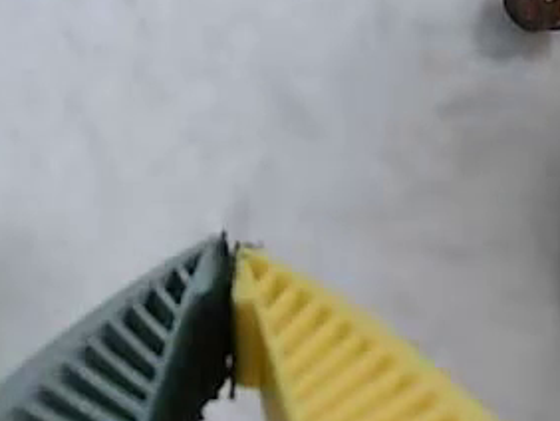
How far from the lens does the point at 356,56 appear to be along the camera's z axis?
0.725 ft

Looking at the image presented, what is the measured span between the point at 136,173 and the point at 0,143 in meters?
0.032

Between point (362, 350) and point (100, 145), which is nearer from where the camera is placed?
point (362, 350)

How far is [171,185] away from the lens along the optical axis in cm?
20.6

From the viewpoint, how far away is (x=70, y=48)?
0.217 m

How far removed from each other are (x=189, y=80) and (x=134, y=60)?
0.048ft

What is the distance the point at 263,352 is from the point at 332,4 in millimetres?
132

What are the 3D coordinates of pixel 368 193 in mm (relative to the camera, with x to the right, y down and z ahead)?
(20, -4, 207)

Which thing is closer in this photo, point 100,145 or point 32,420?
point 32,420

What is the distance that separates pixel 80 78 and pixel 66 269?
4.7cm

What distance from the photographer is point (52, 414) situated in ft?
0.314

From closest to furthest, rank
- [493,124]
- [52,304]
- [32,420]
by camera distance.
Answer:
[32,420] < [52,304] < [493,124]

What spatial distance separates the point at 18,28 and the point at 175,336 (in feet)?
0.444

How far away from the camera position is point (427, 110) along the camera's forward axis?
0.216m

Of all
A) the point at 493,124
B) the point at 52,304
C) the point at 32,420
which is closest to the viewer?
the point at 32,420

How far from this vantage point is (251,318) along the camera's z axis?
0.118m

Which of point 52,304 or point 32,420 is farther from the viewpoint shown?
point 52,304

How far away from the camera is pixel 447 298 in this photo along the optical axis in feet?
0.654

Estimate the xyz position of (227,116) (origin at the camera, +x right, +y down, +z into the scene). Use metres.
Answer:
(-0.013, -0.022, 0.213)

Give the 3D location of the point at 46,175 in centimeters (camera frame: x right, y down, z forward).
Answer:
(-5.3, -0.8, 20.5)

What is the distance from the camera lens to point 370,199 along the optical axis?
0.207 metres

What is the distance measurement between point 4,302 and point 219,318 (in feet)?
0.290

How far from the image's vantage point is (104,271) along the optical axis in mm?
198
